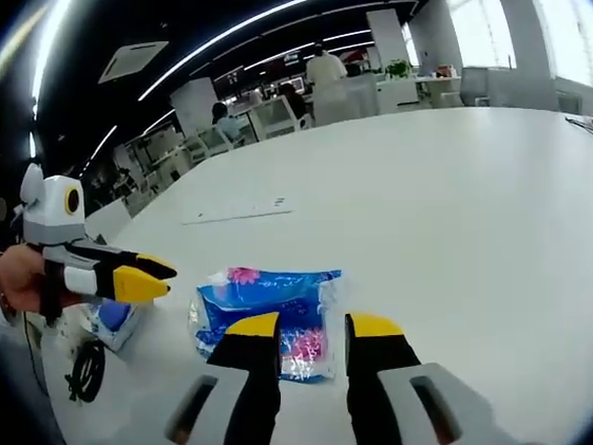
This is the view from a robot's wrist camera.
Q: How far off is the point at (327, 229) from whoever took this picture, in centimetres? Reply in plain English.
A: Close to 27.7 cm.
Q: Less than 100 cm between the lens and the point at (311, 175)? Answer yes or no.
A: yes
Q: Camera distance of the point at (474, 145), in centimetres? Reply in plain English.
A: 33.0 cm.
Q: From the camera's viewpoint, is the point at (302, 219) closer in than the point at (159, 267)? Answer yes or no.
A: no
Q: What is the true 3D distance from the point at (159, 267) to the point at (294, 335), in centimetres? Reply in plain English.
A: Estimated: 14.7 cm.
